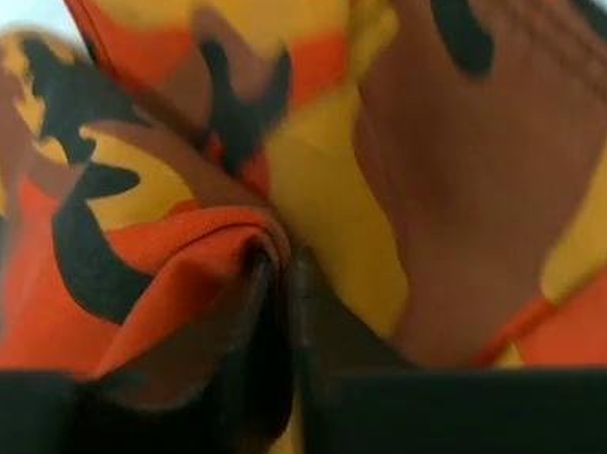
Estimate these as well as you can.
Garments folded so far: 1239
Query: Work out how far the point at (531, 73) is from the camera's viewpoint. Answer in centimeters. A rough figure will do.
Result: 16 cm
Query: Could you estimate how much farther the point at (129, 191) is from the camera than the spot near (193, 251)? Answer in centimeters. A rough figure will do.
Result: 2 cm
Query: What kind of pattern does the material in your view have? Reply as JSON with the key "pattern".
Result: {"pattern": "camouflage"}
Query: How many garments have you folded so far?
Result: 1239 garments
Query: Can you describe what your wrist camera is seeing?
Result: A close-up of crumpled fabric printed in orange, yellow, brown and black, with a dark blurry area along the bottom and a pale background at the top left.
Query: What's the distance from my viewpoint to the point at (490, 362)? Answer in centimeters. A rough figure will do.
Result: 17 cm
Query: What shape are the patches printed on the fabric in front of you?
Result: They are irregular, rounded blobs with wavy edges.
